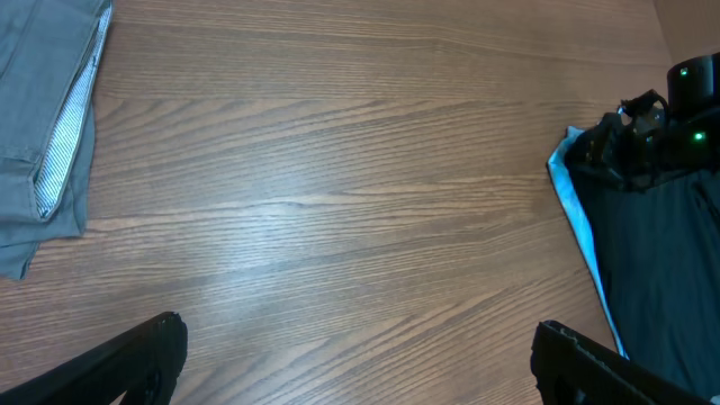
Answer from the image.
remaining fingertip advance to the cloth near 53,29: 26.9 cm
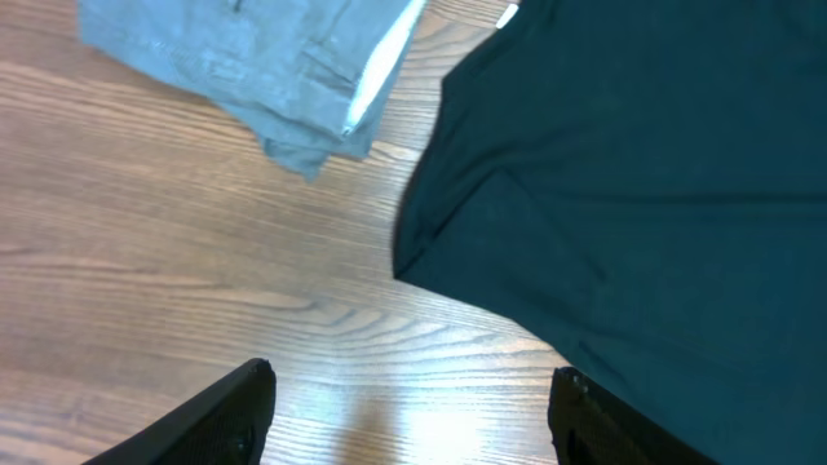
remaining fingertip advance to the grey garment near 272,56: 27.6 cm
